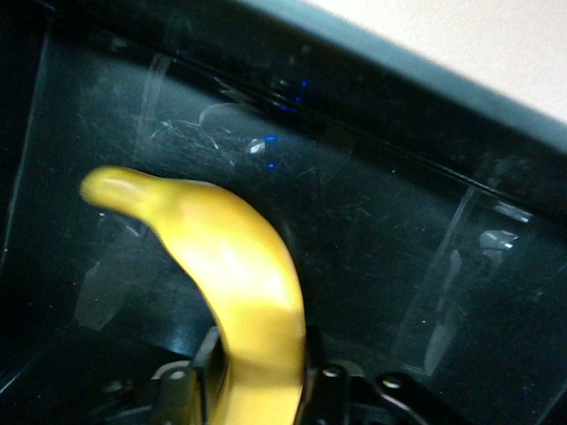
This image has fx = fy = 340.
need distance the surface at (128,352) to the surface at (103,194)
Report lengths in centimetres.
It's about 9.7 cm.
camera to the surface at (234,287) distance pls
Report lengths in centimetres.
12.0 cm, roughly.
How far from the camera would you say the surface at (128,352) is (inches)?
The surface at (128,352) sits about 7.2 in away.
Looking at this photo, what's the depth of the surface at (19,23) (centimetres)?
13.4 cm from the camera.
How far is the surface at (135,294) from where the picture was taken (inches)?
It's about 6.8 in away.
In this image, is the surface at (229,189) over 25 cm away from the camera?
no
